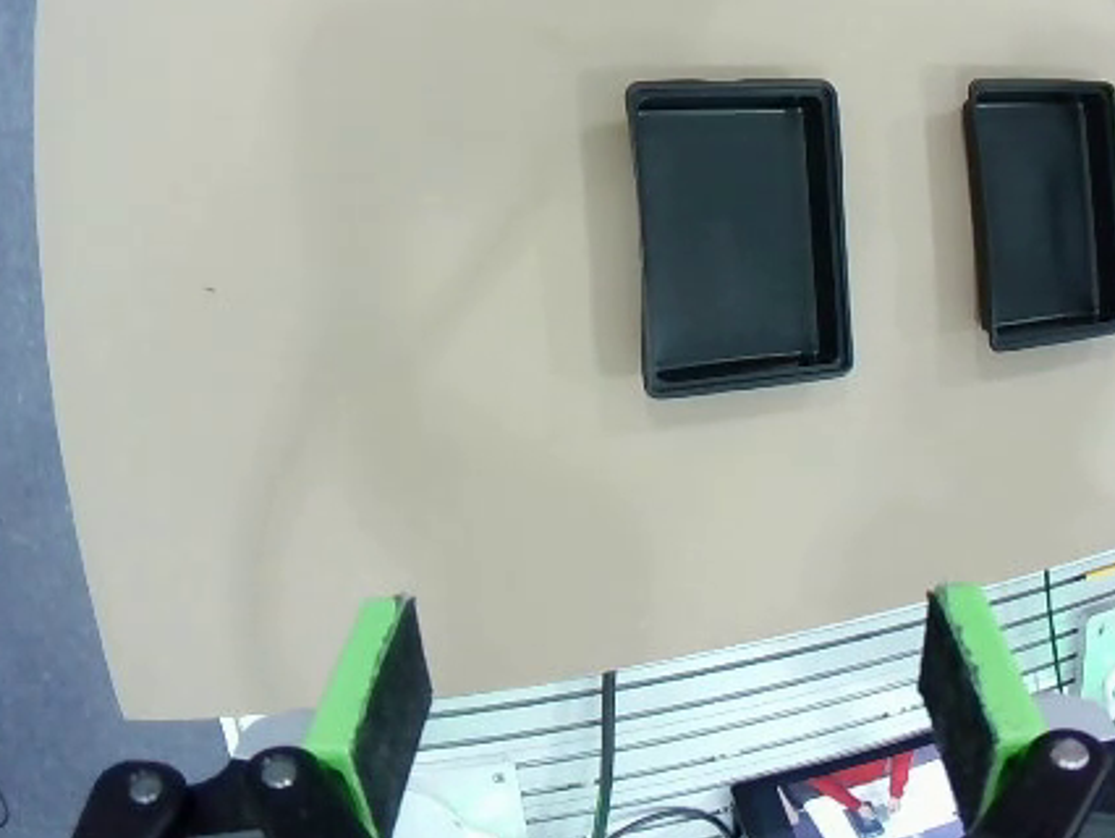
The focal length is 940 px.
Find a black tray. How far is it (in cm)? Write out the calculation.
Position in the image: (739, 158)
Endpoints: (730, 82), (748, 385)
Size in pixels = √((748 - 730)² + (385 - 82)²) = 304 px
Real size ≈ 18.9 cm
Distance = focal length × real size / size in pixels = 940 × 18.9 / 304 = 58.4 cm
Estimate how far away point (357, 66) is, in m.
0.529
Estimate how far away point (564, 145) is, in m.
0.568
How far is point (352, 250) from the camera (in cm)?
53.8
